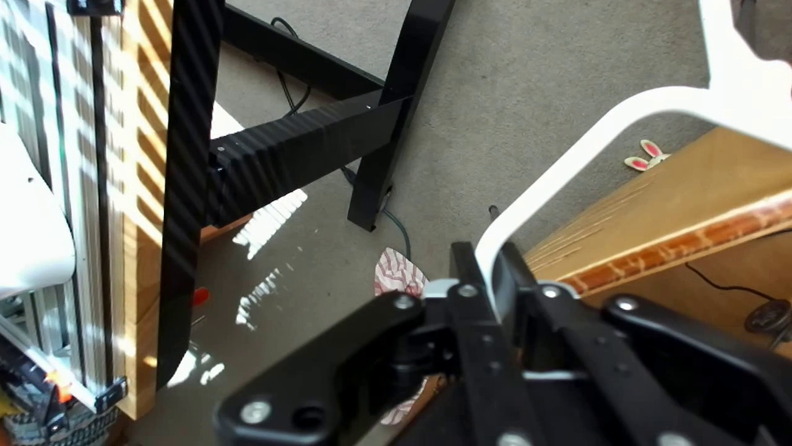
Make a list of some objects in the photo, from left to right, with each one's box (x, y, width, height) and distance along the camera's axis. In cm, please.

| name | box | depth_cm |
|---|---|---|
| white plastic object | [0, 123, 75, 176] | 43.8 |
| black clamp | [94, 377, 33, 37] | 54.6 |
| red striped cloth | [374, 248, 54, 177] | 124.1 |
| bunny ears | [624, 139, 45, 33] | 88.0 |

